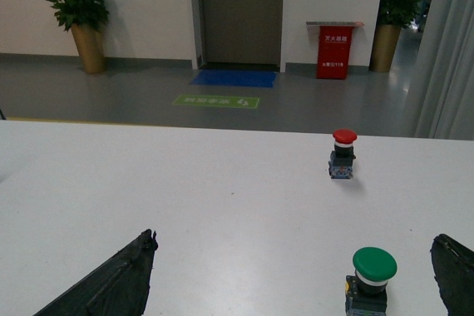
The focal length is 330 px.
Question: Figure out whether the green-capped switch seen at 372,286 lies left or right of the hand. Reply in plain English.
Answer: To grasp the green-capped switch seen at 372,286, the jaws have to slide right.

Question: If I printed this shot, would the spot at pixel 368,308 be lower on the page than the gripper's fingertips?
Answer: Yes.

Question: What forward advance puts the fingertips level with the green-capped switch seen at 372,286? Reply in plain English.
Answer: Moving straight along its axis, the tool tip reaches the level of the green-capped switch seen at 372,286 after 11.9 cm.

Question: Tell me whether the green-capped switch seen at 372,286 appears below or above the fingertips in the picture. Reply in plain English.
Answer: In the picture, the green-capped switch seen at 372,286 is below the fingertips.

